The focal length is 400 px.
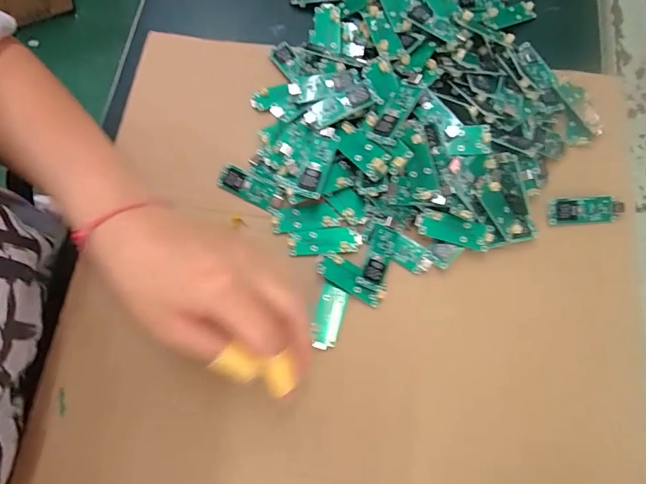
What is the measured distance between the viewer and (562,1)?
0.351 metres

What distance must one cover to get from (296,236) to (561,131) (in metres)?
0.218

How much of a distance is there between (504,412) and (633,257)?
0.473 ft

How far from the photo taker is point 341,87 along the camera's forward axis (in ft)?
0.924

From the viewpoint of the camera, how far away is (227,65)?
352mm

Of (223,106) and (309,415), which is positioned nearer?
(309,415)

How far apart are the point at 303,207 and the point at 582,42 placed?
0.921 ft

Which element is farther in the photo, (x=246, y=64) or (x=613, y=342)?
(x=246, y=64)

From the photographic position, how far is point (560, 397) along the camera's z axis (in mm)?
274

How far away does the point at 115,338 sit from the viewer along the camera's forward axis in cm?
26.9

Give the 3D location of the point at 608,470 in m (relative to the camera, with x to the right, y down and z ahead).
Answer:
(0.182, 0.146, 0.253)

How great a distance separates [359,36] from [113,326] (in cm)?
27.7

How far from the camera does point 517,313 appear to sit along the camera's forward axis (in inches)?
11.28

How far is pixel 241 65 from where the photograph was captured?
35.1 centimetres

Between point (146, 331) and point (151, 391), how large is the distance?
8.3 cm

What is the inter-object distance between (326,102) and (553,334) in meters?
0.230

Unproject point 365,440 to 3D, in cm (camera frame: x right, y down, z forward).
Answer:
(3.1, 14.4, 28.7)

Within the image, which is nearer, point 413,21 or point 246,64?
point 413,21

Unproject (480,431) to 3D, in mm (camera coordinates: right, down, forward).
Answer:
(112, 134, 281)

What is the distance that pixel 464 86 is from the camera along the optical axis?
0.285 meters

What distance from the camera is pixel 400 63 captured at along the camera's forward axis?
0.285 meters
